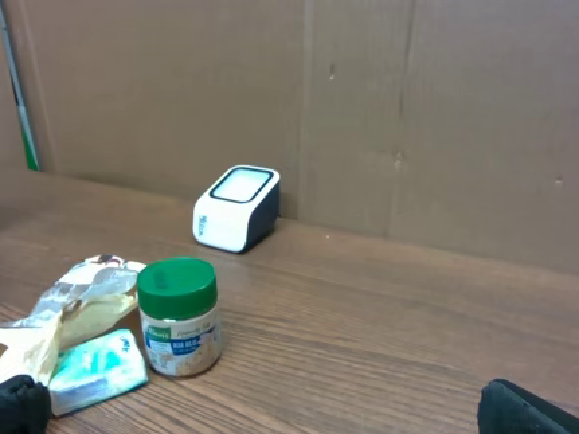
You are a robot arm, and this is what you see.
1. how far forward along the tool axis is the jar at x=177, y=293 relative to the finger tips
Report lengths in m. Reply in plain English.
Depth-wise, along the approach, the jar at x=177, y=293 lies in front of the fingers by 0.221 m.
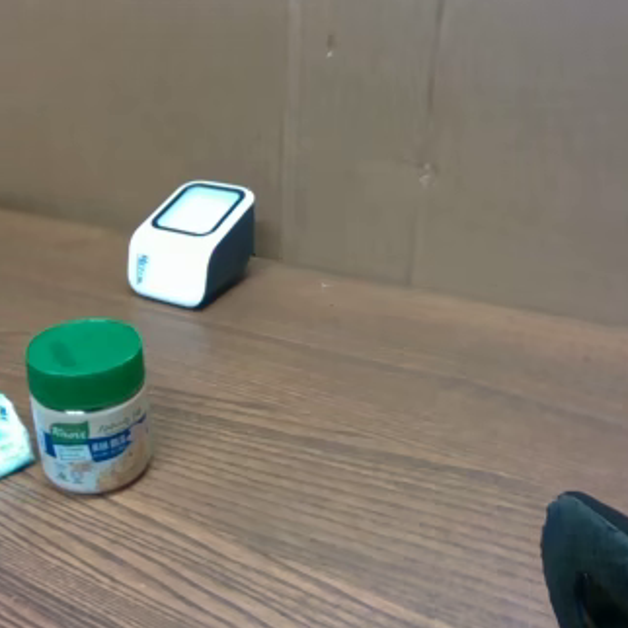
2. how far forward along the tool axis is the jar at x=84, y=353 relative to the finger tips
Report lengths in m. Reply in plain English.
Depth-wise, along the approach, the jar at x=84, y=353 lies in front of the fingers by 0.235 m.
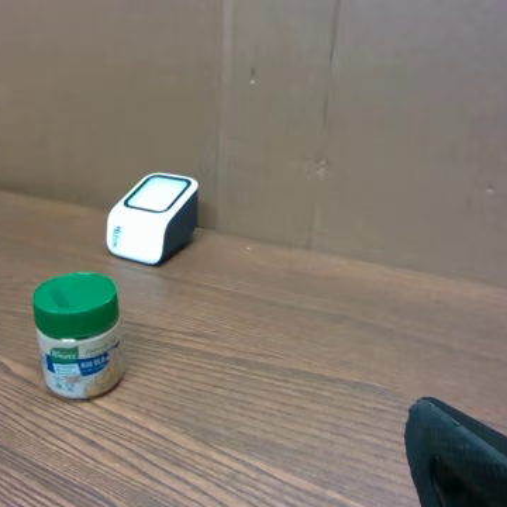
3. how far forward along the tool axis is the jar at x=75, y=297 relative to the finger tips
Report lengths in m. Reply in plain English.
Depth-wise, along the approach, the jar at x=75, y=297 lies in front of the fingers by 0.235 m.
